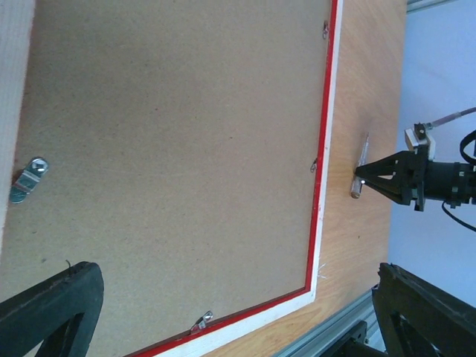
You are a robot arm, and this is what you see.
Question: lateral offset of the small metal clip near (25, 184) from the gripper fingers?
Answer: 100 mm to the left, approximately.

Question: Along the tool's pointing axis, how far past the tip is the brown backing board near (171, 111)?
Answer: About 123 mm.

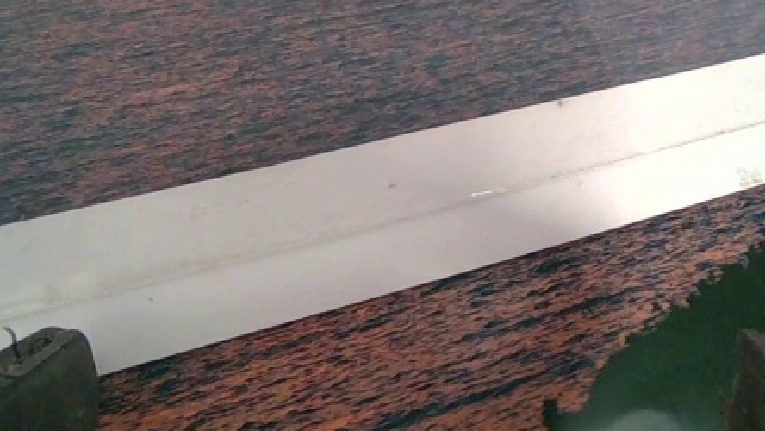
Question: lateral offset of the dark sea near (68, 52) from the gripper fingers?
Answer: 56 mm to the left, approximately.

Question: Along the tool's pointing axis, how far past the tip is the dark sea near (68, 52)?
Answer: About 33 mm.

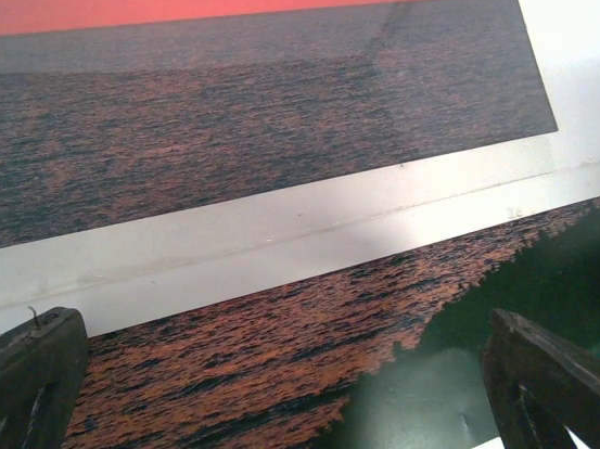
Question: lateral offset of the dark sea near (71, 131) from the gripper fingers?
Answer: 56 mm to the left, approximately.

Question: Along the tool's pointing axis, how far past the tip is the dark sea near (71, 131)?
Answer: About 33 mm.

